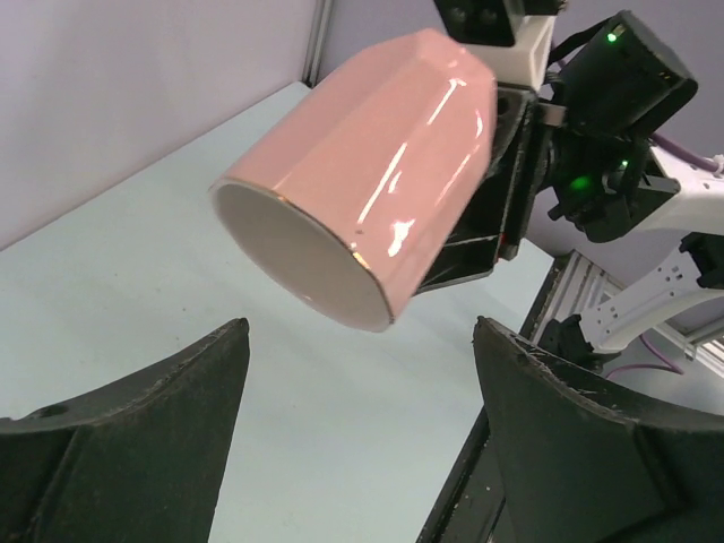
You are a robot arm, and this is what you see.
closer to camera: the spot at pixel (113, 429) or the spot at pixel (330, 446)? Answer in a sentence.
Between the spot at pixel (113, 429) and the spot at pixel (330, 446), the one that comes first in depth is the spot at pixel (113, 429).
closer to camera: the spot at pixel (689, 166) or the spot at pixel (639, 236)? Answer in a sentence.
Between the spot at pixel (689, 166) and the spot at pixel (639, 236), the one that comes first in depth is the spot at pixel (689, 166).
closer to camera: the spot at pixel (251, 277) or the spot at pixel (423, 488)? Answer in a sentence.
Between the spot at pixel (251, 277) and the spot at pixel (423, 488), the one that comes first in depth is the spot at pixel (423, 488).
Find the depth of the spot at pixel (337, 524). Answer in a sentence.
From the lens, the spot at pixel (337, 524) is about 56.1 centimetres away.
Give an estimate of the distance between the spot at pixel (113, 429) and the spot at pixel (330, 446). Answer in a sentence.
The Euclidean distance from the spot at pixel (113, 429) to the spot at pixel (330, 446) measures 58.0 centimetres.
